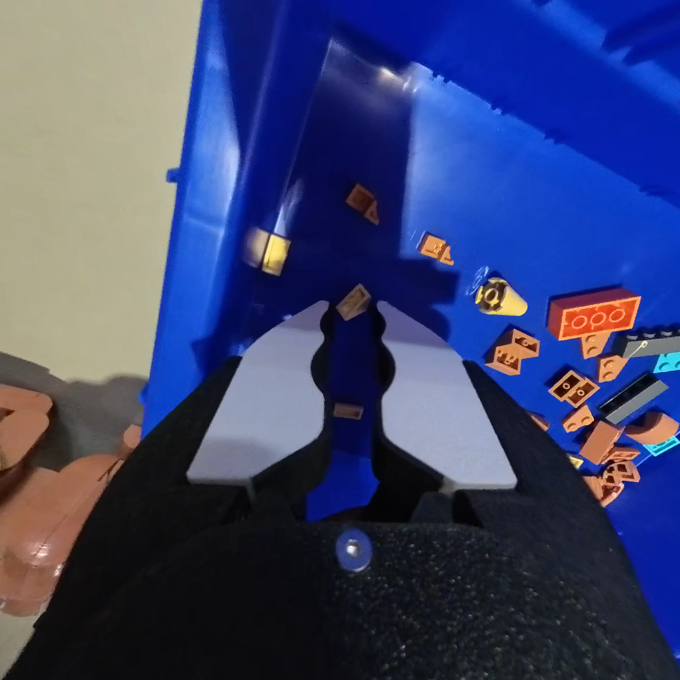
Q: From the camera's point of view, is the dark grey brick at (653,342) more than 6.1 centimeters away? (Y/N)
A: Y
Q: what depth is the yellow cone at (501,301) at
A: around 12.7 centimeters
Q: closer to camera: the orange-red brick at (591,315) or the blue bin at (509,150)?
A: the blue bin
